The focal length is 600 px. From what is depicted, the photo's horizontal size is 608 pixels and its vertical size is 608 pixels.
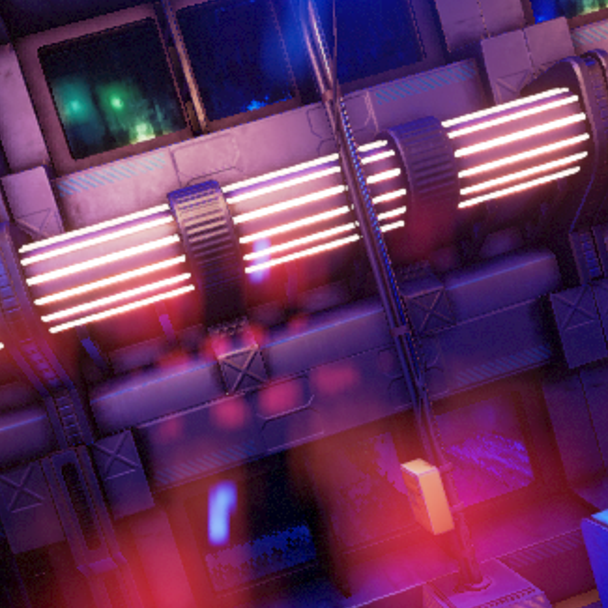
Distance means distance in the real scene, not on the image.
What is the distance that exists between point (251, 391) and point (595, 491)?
3.80 meters

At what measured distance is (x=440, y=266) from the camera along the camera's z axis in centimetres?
614

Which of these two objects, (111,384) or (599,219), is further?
(599,219)

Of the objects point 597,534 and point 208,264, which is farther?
point 597,534

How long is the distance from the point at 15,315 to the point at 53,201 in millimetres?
1273

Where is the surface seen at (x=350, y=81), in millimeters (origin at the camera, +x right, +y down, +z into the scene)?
(440, -2284, 6672)

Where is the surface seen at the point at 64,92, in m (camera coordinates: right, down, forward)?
(-2.45, -2.10, 6.10)

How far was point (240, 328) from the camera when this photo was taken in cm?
564

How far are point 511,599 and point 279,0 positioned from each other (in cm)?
575

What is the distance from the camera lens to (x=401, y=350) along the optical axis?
4.75 metres

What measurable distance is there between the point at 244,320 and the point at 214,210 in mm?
1335

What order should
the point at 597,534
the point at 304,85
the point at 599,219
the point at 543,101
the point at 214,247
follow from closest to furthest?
the point at 214,247 → the point at 597,534 → the point at 543,101 → the point at 599,219 → the point at 304,85

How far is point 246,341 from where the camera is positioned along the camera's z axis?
5.54m

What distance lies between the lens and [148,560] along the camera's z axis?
5.66 m

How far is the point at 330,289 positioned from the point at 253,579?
320 centimetres

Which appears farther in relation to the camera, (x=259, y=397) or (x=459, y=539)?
(x=259, y=397)

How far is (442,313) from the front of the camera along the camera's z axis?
5.84 m

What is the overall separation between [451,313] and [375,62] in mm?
2834

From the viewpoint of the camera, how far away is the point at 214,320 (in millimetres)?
5525

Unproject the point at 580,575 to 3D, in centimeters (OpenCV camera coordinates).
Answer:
(275, 276, 607)

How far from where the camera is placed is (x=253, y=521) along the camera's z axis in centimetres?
618

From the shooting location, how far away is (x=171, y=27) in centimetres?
577

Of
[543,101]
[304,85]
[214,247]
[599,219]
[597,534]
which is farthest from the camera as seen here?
[304,85]
